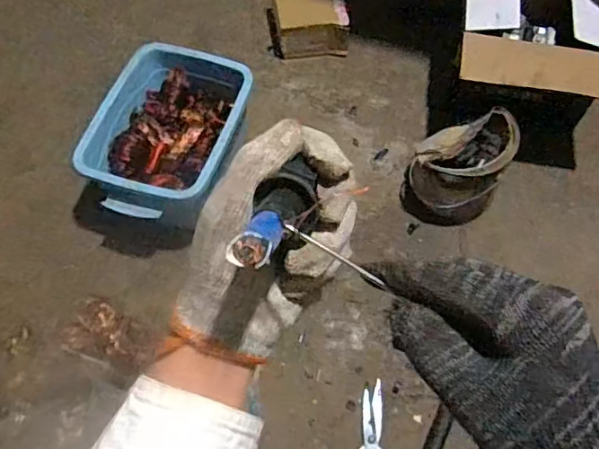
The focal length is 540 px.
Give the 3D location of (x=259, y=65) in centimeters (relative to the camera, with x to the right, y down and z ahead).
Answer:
(-7.2, -31.0, 108.3)

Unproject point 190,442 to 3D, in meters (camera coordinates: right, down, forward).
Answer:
(-0.054, 0.113, 0.296)

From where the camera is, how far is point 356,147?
1.005 metres

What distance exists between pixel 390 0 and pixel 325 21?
15.7 centimetres

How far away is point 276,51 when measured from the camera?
1.090 m

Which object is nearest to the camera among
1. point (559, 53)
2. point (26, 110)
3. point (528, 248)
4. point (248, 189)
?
point (248, 189)

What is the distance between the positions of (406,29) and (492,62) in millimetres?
308

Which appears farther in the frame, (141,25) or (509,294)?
(141,25)

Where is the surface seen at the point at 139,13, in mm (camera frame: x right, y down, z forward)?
(-317, -433, 1179)

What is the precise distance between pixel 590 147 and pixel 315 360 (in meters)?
0.622

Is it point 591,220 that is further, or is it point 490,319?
point 591,220

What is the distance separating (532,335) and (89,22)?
1.187 m

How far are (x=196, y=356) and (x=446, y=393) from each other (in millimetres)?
139

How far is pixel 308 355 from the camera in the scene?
86.1cm

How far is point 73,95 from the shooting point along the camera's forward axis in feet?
3.589

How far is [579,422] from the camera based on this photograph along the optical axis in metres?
0.206

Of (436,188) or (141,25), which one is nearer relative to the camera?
(436,188)

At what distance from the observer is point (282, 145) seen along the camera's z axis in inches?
11.00

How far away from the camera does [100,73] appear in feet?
3.644

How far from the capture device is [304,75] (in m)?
1.074

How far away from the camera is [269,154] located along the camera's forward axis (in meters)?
0.278

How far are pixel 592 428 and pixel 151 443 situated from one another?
214 mm

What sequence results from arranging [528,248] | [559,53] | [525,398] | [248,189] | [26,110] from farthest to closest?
[26,110], [528,248], [559,53], [248,189], [525,398]
